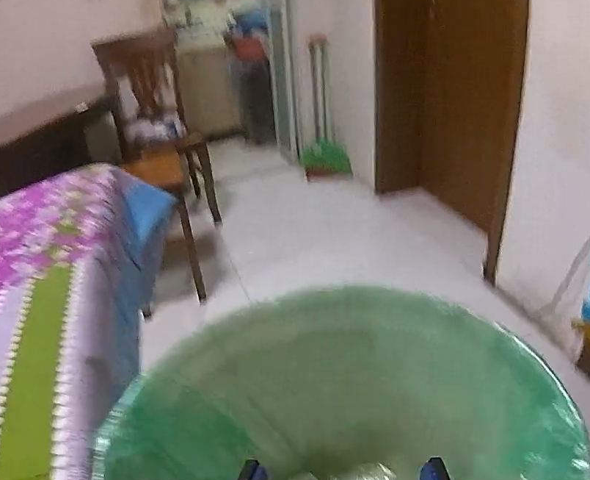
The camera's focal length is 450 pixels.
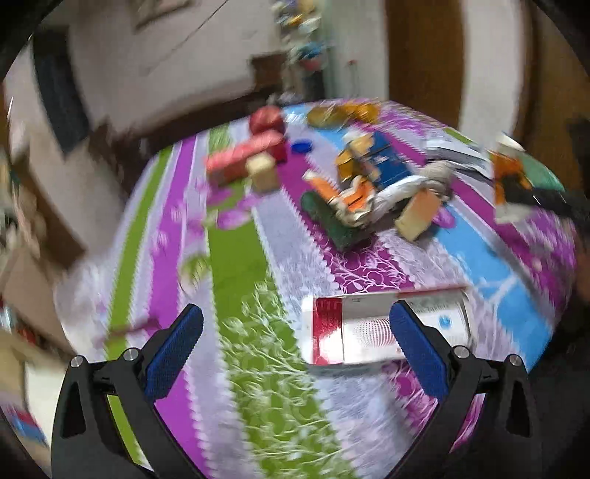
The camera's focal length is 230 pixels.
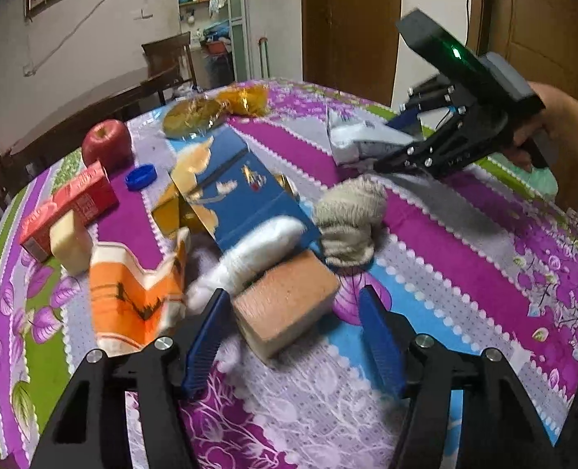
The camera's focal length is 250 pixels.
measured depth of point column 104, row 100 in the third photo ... 0.738 m
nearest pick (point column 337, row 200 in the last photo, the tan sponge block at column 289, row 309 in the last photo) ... The tan sponge block at column 289, row 309 in the last photo
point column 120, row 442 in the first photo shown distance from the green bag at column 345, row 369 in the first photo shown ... 0.167 m
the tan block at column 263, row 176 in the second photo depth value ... 0.290 m
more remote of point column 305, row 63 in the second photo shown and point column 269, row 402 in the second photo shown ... Point column 305, row 63 in the second photo shown
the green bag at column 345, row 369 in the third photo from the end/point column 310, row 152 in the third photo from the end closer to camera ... The green bag at column 345, row 369 in the third photo from the end
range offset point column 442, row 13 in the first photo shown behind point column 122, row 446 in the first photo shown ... 1.555 m
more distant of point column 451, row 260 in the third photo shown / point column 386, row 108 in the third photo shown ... Point column 386, row 108 in the third photo shown
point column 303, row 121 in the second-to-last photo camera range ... 0.495 m
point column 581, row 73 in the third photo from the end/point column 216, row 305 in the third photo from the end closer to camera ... Point column 581, row 73 in the third photo from the end
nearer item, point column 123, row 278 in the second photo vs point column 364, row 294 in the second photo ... Point column 364, row 294 in the second photo
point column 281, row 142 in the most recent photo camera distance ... 0.295 m
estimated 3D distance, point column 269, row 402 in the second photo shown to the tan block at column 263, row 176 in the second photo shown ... 0.259 m
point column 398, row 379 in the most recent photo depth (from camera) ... 0.062 m
